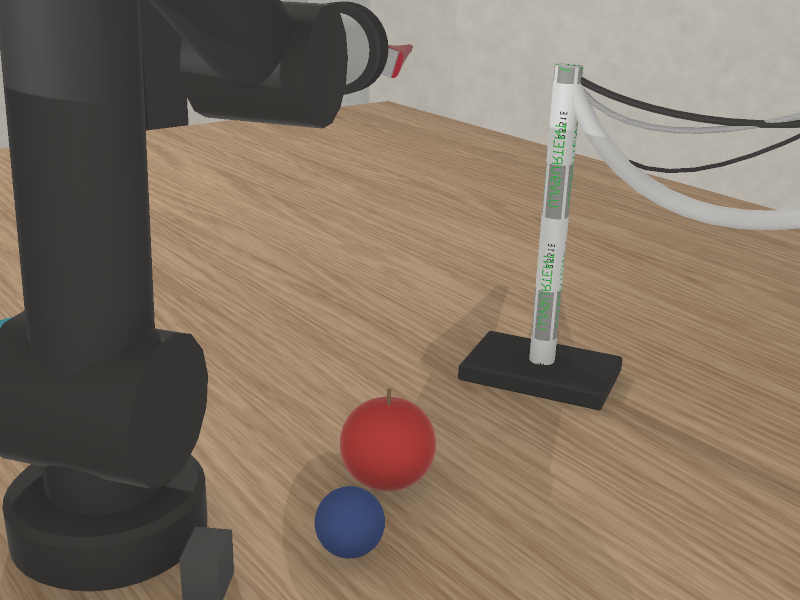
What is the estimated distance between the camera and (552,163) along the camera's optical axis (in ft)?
2.255

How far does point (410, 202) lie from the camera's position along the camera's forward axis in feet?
3.900

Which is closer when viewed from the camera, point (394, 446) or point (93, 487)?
point (93, 487)

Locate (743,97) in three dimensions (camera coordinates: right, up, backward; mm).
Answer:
(1071, 632, -3008)

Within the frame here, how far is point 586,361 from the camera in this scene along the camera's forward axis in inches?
29.69

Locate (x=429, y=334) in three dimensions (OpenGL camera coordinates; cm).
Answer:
(2.5, -3.0, -82.9)

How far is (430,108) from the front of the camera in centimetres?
326.7

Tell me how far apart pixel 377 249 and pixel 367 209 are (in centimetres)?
14.3

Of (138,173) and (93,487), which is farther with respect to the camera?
(93,487)

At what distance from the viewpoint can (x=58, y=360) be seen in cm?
48.6

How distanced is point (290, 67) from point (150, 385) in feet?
0.821

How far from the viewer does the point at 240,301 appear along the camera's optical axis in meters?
0.886

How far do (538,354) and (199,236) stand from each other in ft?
1.511

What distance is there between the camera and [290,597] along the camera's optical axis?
51.4cm

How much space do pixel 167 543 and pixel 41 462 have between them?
8.0cm

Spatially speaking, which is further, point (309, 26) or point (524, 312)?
point (524, 312)

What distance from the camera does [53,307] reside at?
477 millimetres
